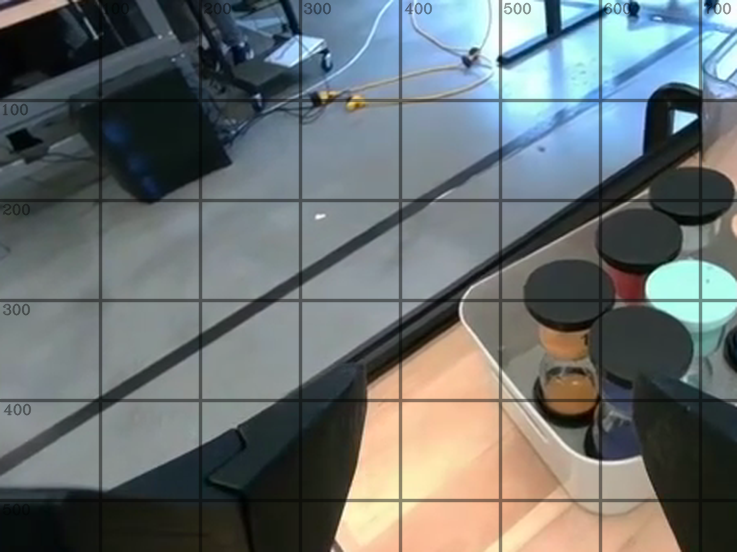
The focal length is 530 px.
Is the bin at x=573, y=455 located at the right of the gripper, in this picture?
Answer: Yes.
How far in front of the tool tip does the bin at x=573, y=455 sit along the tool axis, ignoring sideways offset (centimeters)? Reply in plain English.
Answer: 10.0cm forward.
